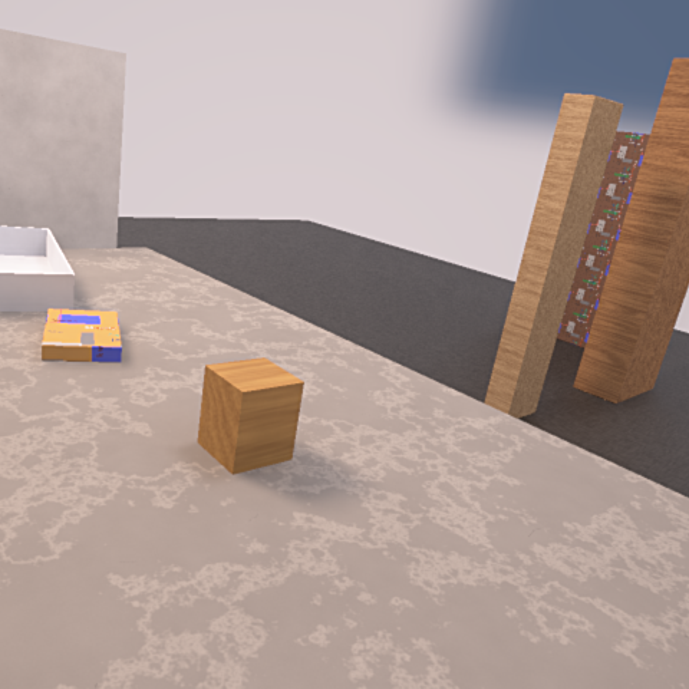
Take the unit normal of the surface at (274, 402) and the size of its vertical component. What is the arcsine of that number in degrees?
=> 0
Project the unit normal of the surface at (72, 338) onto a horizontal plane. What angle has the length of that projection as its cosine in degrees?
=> 90
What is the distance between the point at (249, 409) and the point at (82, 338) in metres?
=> 0.238
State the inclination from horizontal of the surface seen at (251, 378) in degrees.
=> 0
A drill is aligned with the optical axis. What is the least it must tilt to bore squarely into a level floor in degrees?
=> 72
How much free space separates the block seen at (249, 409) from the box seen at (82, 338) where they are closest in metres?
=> 0.157
